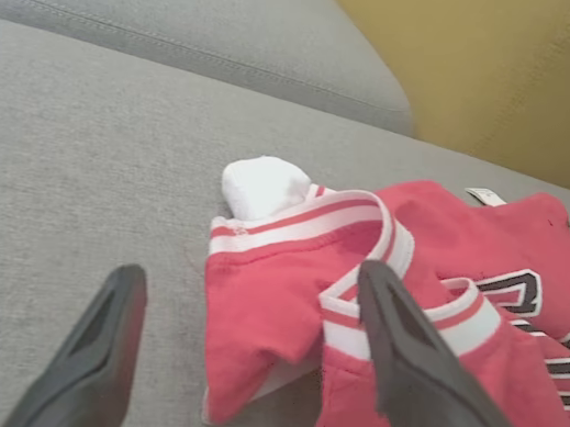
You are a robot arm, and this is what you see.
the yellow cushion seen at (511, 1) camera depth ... 67.7 centimetres
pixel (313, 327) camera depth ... 17.2 centimetres
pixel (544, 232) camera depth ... 39.4 centimetres
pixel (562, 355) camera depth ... 24.7 centimetres
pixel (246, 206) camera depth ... 24.9 centimetres
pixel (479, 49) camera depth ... 70.6 centimetres
